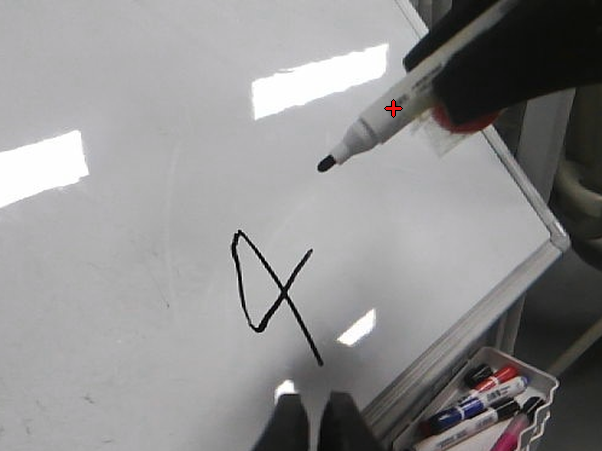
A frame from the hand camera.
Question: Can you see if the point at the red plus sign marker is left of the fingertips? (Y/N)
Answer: N.

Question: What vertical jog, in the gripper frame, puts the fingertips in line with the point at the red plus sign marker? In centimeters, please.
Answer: Looks like 4.9cm up.

